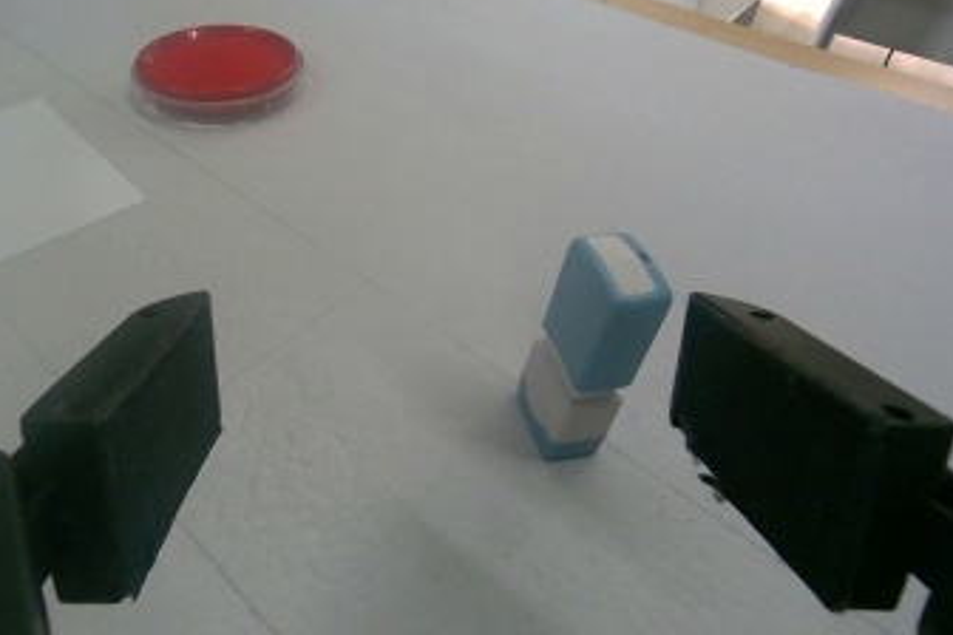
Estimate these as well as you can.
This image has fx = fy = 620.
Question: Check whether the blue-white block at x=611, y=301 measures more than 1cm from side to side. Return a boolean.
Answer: true

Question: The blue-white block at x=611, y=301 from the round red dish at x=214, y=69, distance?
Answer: approximately 23.5cm

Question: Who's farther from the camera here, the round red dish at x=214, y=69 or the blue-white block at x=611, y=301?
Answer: the round red dish

